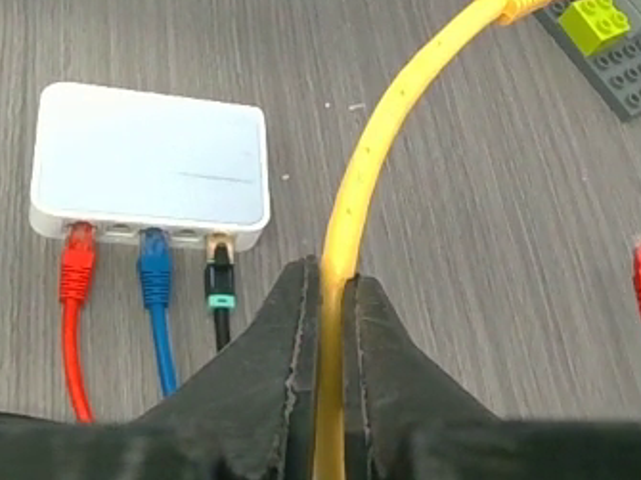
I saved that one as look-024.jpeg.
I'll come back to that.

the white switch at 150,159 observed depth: 373 mm.
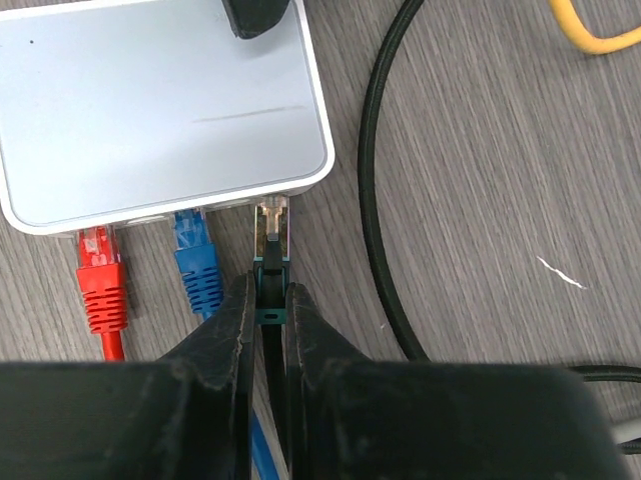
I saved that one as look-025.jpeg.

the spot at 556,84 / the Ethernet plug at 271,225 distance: 139 mm.
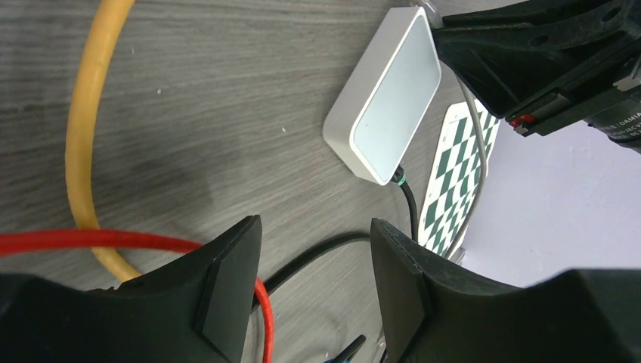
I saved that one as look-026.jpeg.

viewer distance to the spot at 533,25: 195 mm.
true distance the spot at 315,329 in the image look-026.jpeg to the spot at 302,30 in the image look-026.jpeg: 242 mm.
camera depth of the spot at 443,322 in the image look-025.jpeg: 175 mm.
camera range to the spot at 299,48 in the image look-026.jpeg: 165 mm.
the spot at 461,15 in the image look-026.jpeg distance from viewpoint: 226 mm.
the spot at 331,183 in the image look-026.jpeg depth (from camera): 230 mm.
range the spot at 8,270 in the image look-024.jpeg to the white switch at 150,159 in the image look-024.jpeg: 76 mm.
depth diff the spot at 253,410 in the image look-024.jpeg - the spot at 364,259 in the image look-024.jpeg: -327 mm.
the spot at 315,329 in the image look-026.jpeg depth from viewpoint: 288 mm.
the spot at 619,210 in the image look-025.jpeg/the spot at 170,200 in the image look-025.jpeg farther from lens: The spot at 619,210 in the image look-025.jpeg.
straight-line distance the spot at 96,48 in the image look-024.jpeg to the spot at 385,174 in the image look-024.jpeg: 163 mm.
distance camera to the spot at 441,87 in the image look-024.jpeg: 486 mm.
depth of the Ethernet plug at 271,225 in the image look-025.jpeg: 140 mm.
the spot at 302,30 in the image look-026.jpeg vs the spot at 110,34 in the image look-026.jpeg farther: The spot at 302,30 in the image look-026.jpeg.
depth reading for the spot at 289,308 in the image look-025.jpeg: 114 mm.
